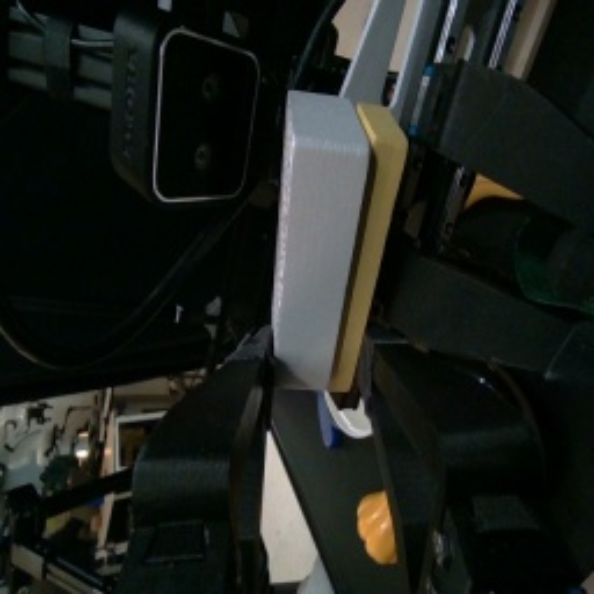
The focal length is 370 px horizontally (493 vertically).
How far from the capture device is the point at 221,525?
0.235 ft

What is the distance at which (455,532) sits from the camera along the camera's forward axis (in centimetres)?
6.9

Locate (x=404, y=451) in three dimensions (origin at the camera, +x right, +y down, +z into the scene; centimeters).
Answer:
(3.3, 3.6, 11.2)

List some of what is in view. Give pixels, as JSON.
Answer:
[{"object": "egg sushi", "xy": [337, 233]}]

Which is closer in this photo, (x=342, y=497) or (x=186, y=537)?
(x=186, y=537)

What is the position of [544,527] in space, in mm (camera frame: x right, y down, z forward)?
(47, 33, 69)

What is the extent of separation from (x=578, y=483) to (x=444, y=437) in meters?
0.264

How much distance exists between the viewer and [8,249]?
650 millimetres

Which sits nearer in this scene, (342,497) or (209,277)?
(342,497)

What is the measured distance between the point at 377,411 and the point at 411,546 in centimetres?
3.2

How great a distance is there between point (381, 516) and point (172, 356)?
628 millimetres

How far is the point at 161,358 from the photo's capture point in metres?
0.850

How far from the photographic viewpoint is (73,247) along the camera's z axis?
0.700 meters

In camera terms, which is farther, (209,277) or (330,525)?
(209,277)

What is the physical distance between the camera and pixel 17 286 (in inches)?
26.58

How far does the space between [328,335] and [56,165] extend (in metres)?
0.712

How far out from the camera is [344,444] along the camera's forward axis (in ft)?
1.606

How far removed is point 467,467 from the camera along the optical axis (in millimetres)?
71
